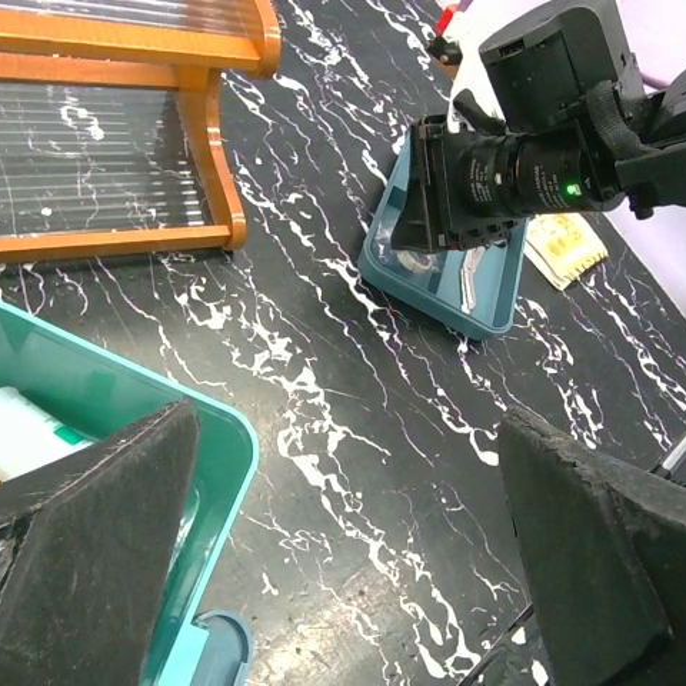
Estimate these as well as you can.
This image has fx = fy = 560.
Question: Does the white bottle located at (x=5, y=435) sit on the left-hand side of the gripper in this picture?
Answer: Yes

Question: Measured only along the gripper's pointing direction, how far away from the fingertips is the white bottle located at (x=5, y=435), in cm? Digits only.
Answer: 7

